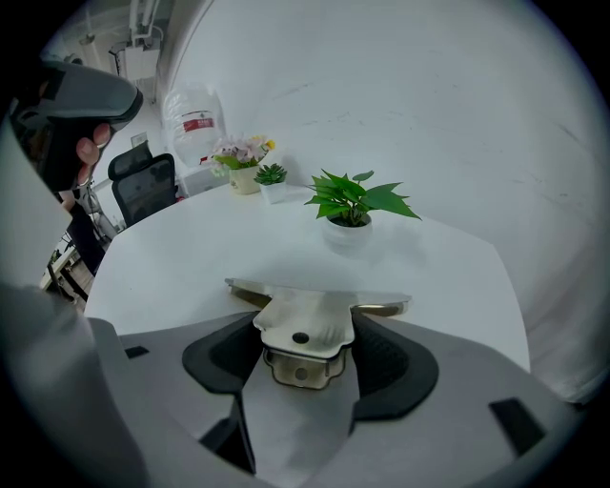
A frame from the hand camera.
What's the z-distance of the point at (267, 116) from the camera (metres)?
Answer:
About 0.429 m
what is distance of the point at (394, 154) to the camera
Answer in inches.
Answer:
About 10.8 in
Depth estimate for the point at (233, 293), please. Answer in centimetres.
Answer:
About 13.8 cm
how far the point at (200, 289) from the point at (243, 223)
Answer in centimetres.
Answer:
About 15.2 cm
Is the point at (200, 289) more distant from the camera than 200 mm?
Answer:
No
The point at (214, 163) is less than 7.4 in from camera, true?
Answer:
No
